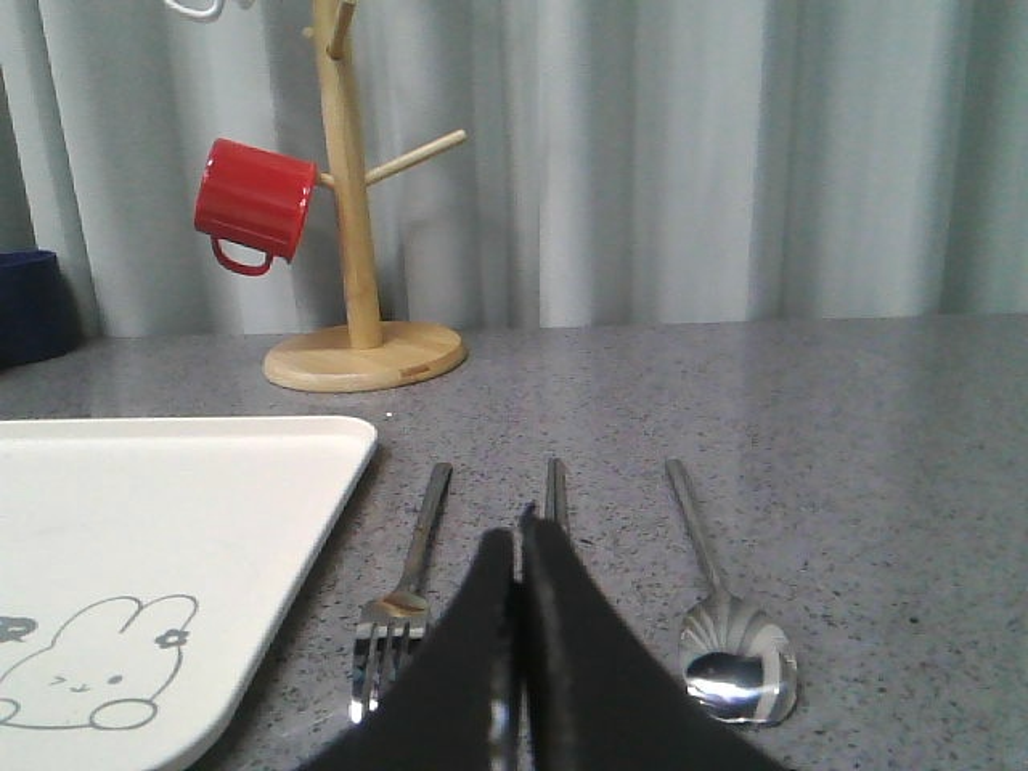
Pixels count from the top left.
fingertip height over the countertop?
I'd estimate 0.114 meters.
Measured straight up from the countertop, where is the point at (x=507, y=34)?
Its height is 0.232 meters.
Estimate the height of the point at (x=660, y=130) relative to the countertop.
It's 0.156 meters up.
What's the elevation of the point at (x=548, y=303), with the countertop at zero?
Its height is 0.019 meters.
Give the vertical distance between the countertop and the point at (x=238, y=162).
Its height is 0.151 meters.
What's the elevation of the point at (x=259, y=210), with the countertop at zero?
Its height is 0.120 meters.
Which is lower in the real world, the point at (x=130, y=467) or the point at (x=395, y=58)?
The point at (x=130, y=467) is lower.
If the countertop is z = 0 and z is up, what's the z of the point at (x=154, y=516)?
It's 0.000 meters up.
